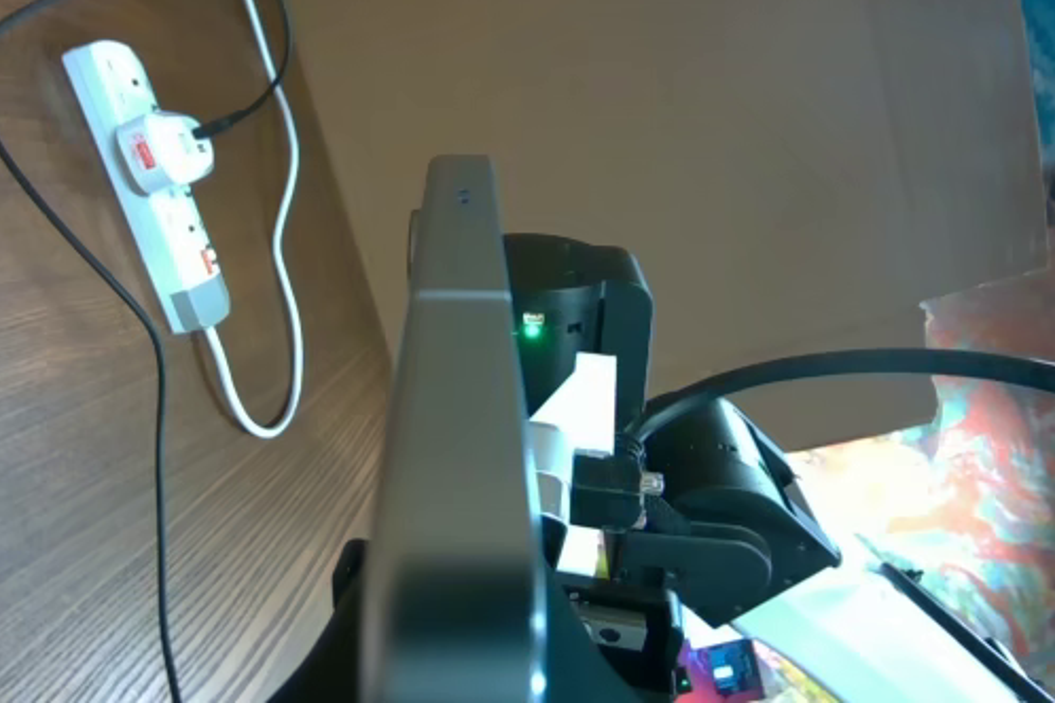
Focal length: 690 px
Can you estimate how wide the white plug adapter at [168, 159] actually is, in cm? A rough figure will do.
To grasp the white plug adapter at [168, 159], the gripper must open about 5 cm.
